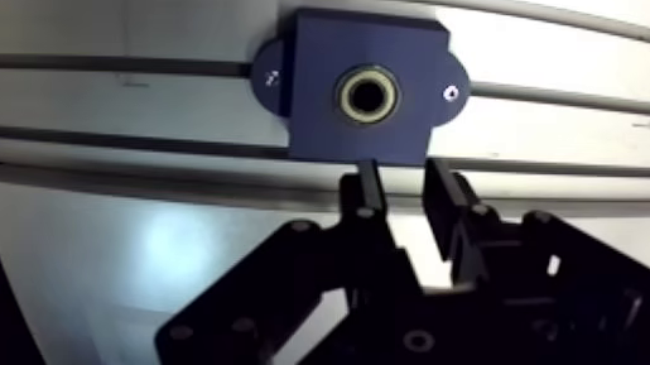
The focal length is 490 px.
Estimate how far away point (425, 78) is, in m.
0.238
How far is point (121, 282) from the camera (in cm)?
31.4
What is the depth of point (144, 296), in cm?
32.0
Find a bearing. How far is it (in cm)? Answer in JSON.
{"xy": [346, 94], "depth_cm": 23.8}
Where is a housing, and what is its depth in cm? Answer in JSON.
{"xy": [321, 54], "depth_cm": 23.2}
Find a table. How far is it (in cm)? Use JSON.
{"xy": [100, 28], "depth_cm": 24.5}
